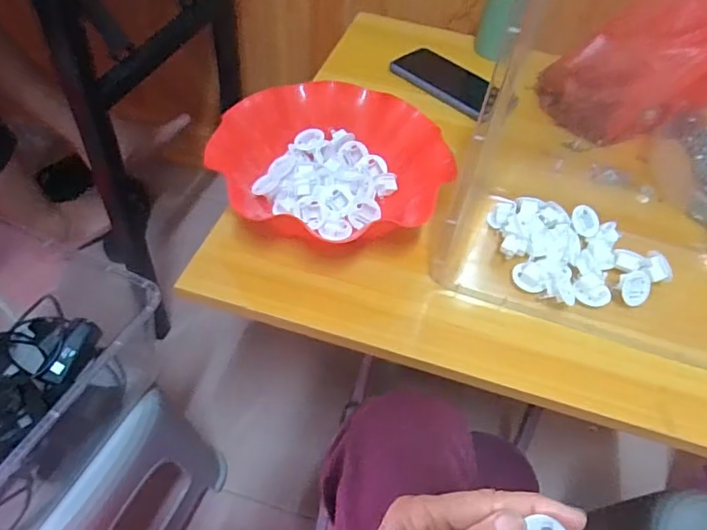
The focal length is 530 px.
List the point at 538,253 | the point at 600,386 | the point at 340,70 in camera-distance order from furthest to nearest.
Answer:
the point at 340,70
the point at 538,253
the point at 600,386

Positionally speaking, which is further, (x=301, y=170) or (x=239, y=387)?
(x=239, y=387)

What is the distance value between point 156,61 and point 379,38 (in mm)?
313

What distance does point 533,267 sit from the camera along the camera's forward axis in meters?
0.503

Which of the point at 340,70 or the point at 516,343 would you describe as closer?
the point at 516,343

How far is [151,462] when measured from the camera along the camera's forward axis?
630mm

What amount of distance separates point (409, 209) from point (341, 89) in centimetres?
16.6

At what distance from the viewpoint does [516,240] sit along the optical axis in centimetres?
50.6

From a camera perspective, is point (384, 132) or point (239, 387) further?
point (239, 387)

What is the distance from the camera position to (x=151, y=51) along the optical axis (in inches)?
28.63

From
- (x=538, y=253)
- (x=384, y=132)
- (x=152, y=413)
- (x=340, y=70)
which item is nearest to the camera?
(x=538, y=253)

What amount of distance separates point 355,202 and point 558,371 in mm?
246

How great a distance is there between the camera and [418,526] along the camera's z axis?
24.6cm

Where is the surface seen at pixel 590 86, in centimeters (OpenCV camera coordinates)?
(29.0, -21.8, 64.9)

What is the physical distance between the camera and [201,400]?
94.1 centimetres

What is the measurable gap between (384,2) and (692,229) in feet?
2.064

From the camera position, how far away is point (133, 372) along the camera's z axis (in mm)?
631

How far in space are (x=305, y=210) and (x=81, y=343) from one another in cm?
32.1

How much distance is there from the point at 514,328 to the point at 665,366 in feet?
0.426

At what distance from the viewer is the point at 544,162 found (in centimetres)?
63.6

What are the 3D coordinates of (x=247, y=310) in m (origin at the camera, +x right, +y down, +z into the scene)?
(-0.092, 0.039, 0.460)

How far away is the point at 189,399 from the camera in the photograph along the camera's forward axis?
0.960m

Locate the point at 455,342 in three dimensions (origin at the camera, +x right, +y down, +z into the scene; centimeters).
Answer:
(9.0, 6.8, 46.9)
